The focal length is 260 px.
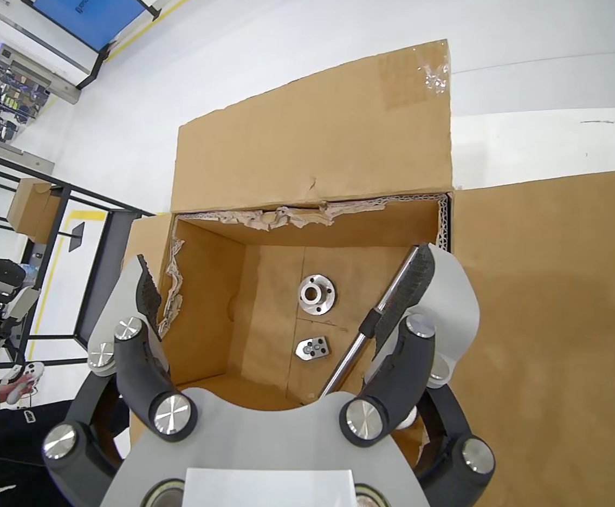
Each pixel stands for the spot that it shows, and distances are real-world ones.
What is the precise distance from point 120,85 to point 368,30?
2938mm

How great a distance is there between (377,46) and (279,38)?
0.71 m

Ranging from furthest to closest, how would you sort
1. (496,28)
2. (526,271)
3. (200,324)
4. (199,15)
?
(199,15) → (496,28) → (200,324) → (526,271)

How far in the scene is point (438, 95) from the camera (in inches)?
7.45

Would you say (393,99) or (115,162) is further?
(115,162)

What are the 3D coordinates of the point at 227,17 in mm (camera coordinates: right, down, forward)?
(-643, -1919, 1836)

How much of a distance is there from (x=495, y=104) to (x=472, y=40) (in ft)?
1.08

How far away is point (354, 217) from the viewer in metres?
0.25

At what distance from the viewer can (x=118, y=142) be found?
222.5 cm

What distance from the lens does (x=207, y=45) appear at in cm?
186.5

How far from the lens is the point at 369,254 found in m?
0.35

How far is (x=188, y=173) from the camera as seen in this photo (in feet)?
1.03

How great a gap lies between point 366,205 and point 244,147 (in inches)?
5.96

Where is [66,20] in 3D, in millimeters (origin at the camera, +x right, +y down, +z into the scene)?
(-3069, -2996, 2526)

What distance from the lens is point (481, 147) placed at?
323 millimetres

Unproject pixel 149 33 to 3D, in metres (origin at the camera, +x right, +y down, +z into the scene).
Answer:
(-1.825, -2.559, 2.526)

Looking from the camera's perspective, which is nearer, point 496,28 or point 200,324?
point 200,324

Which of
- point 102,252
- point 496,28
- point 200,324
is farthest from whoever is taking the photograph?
point 102,252

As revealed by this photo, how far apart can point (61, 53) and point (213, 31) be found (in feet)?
8.91

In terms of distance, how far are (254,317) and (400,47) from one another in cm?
136.2

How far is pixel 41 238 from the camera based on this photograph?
839 millimetres

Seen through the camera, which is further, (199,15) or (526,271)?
(199,15)

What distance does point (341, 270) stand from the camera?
364 millimetres
